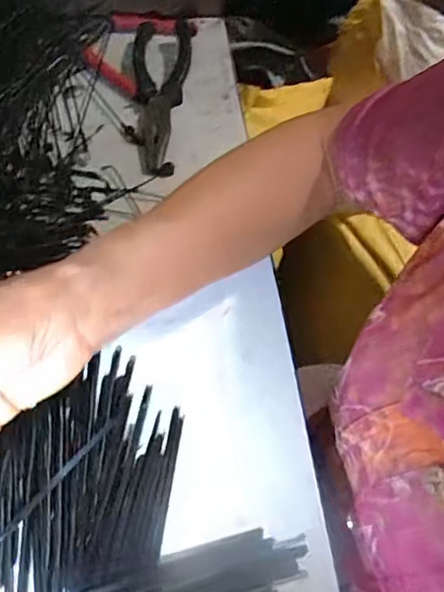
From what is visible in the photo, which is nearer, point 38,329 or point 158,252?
point 38,329

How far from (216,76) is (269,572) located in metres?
0.383

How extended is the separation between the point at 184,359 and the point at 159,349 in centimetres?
1.7

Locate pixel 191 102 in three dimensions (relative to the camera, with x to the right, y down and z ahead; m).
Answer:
(-0.027, -0.168, 0.454)

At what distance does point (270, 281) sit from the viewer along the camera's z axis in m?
0.363

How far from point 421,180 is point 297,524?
0.189 meters

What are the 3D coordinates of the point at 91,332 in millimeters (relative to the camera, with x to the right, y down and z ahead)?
(-63, 16, 262)

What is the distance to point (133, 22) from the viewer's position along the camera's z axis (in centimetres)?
50.8

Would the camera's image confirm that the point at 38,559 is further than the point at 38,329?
Yes

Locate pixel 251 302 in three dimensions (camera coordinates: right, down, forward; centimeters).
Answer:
(1.7, 0.2, 36.0)

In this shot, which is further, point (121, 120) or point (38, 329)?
point (121, 120)

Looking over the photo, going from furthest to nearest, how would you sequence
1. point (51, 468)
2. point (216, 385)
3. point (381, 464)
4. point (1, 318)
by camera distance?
point (216, 385)
point (51, 468)
point (381, 464)
point (1, 318)

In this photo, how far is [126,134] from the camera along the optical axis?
0.434 meters

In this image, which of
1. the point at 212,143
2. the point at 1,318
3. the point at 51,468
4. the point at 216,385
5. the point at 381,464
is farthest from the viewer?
the point at 212,143

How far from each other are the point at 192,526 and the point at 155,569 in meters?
0.027

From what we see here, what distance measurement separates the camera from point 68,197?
1.307ft

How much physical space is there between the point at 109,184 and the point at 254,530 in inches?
9.80

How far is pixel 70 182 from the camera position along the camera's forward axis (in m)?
0.404

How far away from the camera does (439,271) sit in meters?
0.263

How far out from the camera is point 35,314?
0.234 m

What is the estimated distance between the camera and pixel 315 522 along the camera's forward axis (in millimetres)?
304

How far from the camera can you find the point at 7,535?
0.284 m

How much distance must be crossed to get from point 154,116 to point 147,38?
106 mm
